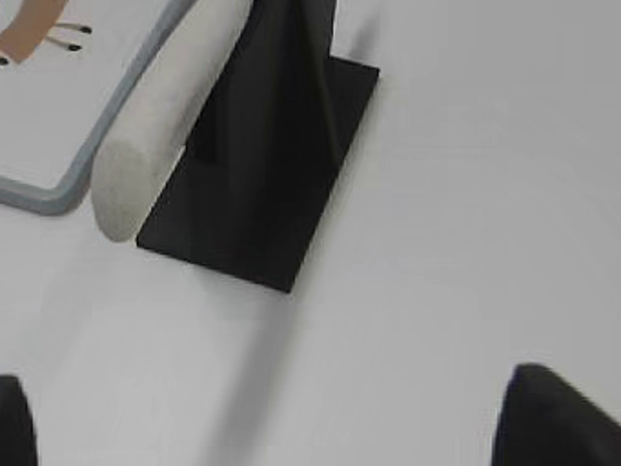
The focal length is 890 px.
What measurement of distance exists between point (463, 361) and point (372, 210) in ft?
0.295

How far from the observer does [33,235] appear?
0.417 m

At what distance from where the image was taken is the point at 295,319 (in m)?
0.400

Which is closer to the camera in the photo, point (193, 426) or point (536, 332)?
point (193, 426)

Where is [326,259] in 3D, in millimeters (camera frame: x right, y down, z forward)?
(8, 12, 420)

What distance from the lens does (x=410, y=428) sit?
1.220 feet

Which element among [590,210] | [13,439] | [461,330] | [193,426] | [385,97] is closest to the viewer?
[13,439]

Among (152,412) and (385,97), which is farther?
(385,97)

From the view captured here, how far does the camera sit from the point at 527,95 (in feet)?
1.619

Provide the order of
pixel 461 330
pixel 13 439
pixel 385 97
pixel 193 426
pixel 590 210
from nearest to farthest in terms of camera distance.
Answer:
pixel 13 439
pixel 193 426
pixel 461 330
pixel 590 210
pixel 385 97

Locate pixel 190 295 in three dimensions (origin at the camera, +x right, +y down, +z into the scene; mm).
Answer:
(-55, 29, 403)

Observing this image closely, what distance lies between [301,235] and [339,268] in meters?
0.024

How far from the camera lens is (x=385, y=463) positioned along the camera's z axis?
36.2 cm

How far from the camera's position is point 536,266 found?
1.395 ft

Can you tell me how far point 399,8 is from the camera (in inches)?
20.87

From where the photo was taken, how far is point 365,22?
521 millimetres

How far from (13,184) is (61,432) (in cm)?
13.0

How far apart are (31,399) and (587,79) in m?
0.338

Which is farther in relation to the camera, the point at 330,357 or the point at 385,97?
the point at 385,97

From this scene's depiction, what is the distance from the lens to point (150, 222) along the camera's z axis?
1.377 ft

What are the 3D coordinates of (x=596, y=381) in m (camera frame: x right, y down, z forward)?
(0.123, 0.064, 0.391)

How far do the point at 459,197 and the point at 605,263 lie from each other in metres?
0.075

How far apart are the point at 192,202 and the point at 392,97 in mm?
158
